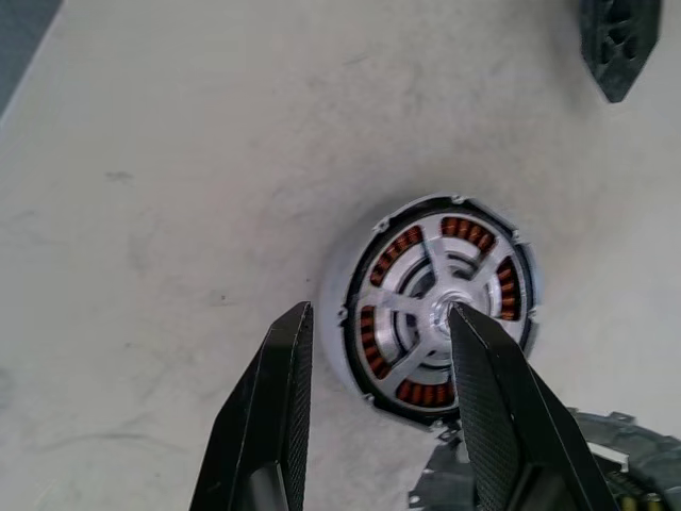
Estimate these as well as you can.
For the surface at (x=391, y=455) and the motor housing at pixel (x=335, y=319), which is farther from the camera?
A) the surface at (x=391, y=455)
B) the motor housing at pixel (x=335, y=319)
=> A
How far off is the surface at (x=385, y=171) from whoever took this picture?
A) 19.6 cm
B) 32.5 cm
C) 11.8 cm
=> A
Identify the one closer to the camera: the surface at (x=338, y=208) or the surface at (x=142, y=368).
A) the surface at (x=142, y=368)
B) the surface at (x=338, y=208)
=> A
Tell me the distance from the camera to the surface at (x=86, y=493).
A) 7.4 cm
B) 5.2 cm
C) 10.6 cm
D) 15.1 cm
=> D
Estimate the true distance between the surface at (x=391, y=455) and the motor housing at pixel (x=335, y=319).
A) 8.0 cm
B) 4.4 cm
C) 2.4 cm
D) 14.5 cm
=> A
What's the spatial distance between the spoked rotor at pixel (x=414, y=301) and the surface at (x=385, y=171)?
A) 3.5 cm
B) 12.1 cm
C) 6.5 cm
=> C
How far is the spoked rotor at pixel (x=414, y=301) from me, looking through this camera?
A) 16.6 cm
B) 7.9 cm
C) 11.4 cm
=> A
